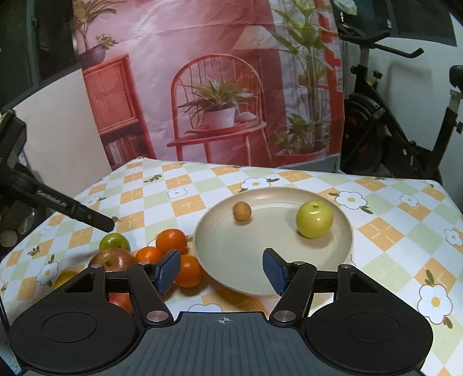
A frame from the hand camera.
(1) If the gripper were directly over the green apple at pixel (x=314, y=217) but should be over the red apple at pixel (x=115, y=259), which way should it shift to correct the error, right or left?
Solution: Left
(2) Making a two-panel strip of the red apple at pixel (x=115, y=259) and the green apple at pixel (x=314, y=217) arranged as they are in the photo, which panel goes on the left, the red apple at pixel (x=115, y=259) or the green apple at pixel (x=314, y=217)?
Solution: The red apple
